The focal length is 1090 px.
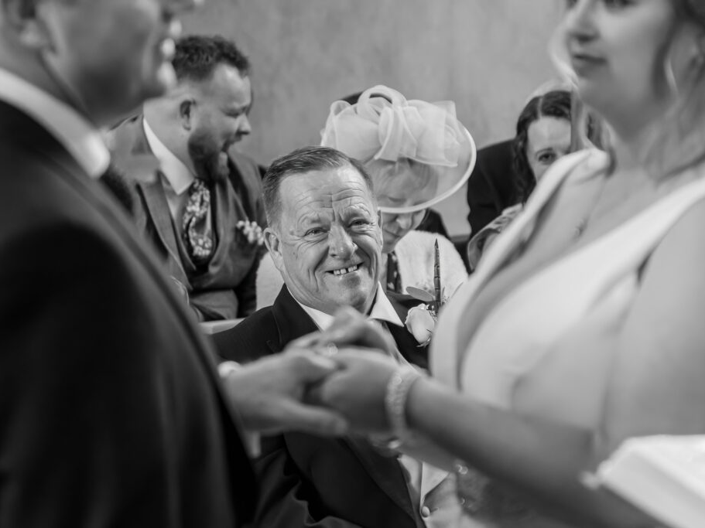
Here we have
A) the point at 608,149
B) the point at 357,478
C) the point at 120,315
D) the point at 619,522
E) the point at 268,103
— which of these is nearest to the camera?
the point at 120,315

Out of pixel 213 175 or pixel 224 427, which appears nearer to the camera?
pixel 224 427

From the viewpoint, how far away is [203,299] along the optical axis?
4.58 m

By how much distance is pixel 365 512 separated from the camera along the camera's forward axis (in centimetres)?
249

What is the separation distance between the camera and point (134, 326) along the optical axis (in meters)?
1.13

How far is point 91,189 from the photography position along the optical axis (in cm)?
121

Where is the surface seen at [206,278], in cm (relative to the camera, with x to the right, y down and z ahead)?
(-61, 6, 457)

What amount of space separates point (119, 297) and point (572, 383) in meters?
0.62

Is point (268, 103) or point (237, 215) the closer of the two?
point (237, 215)

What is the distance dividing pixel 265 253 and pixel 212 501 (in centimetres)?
357

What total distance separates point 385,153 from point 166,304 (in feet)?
8.14

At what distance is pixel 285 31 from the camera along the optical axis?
6904 mm

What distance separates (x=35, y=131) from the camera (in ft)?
3.90

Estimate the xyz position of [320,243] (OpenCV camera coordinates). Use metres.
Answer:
(-0.09, -0.06, 2.98)

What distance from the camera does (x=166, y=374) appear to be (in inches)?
46.0

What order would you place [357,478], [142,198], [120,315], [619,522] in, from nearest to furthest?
[120,315], [619,522], [357,478], [142,198]

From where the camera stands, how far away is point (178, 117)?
15.5 feet

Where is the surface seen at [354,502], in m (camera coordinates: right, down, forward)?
(0.01, 0.55, 2.49)

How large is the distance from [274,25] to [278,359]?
554cm

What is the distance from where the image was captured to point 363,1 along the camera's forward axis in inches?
276

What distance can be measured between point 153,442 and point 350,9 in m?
6.13

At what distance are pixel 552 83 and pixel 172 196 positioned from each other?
1.75 meters

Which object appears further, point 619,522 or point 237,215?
point 237,215
